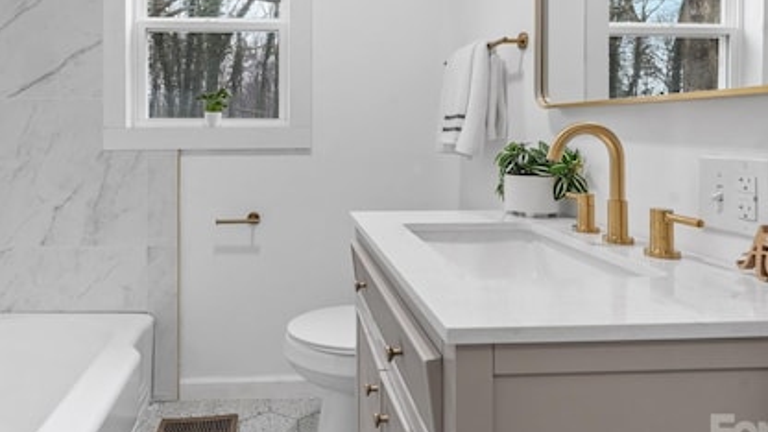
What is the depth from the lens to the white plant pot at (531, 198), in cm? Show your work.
Edge pixels: (503, 203), (560, 203)
Physical size across the view ≈ 13.6 cm
Size in pixels = 560 - 503 = 57 px
Focal length ≈ 600 px
Depth = focal length · physical size / size in pixels = 600 · 13.6 / 57 = 143.2 cm
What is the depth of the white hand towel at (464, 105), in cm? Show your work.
Edge pixels: (472, 42), (464, 155)
Physical size across the view ≈ 35.6 cm
Size in pixels = √((472 - 464)² + (155 - 42)²) = 113 px
Depth = focal length · physical size / size in pixels = 600 · 35.6 / 113 = 189.0 cm
